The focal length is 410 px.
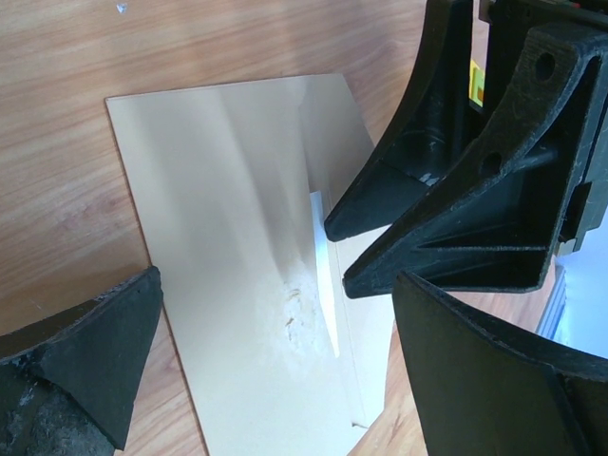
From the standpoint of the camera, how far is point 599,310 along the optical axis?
2.568ft

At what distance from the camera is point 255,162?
18.6cm

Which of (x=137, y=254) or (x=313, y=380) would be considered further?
(x=313, y=380)

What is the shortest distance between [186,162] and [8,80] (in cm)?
6.3

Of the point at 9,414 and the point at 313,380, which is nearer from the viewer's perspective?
the point at 9,414

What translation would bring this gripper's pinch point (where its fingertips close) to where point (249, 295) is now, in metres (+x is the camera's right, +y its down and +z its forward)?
(-0.015, 0.012, 0.038)

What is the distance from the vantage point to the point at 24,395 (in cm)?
6.7

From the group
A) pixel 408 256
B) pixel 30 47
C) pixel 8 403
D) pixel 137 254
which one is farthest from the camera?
pixel 408 256

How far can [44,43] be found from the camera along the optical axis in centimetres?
11.9

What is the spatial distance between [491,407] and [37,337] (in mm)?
93

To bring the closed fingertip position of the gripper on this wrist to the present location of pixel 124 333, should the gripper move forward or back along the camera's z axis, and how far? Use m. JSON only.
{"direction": "back", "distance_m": 0.038}

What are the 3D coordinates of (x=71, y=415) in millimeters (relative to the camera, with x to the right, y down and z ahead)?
(-49, 40, 82)

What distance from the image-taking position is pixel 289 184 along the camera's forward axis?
20.4 cm

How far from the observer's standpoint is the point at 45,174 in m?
0.121

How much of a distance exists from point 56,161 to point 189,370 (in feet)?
0.307

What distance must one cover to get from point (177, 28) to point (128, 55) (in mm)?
25

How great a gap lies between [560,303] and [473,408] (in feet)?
2.626

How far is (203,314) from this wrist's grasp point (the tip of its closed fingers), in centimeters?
4.1

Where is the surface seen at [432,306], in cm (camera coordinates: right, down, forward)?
(3.5, 2.1, 11.4)

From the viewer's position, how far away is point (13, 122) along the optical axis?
0.114 m

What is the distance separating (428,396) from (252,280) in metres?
0.096

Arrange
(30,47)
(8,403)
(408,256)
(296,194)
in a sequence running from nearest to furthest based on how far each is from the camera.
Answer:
(8,403)
(30,47)
(408,256)
(296,194)

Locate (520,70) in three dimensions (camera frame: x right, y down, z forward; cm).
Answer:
(6.8, -4.9, 13.2)

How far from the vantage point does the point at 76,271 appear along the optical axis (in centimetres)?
12.9

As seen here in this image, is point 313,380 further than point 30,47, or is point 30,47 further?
point 313,380

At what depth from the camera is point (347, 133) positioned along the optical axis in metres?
0.239

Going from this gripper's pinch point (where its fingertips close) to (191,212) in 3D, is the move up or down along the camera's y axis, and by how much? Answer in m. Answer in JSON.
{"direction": "up", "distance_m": 0.025}
